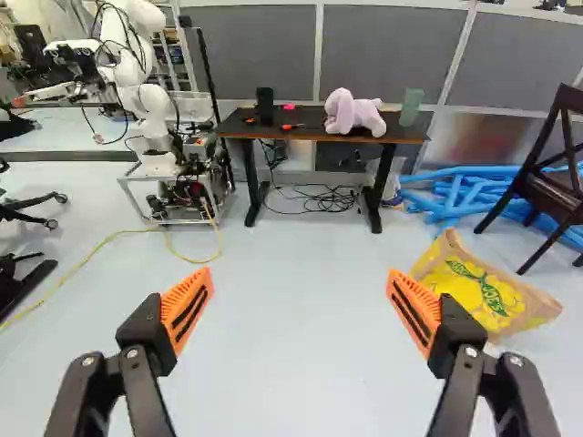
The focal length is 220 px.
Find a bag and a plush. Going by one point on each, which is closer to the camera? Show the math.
Bag: at (492, 296), depth ≈ 92.1 cm
Plush: at (358, 113), depth ≈ 102.2 cm
Comparison: 92.1 < 102.2
Closer to the camera: bag
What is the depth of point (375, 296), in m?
1.133
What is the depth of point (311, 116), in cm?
131.5
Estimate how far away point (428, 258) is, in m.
1.064
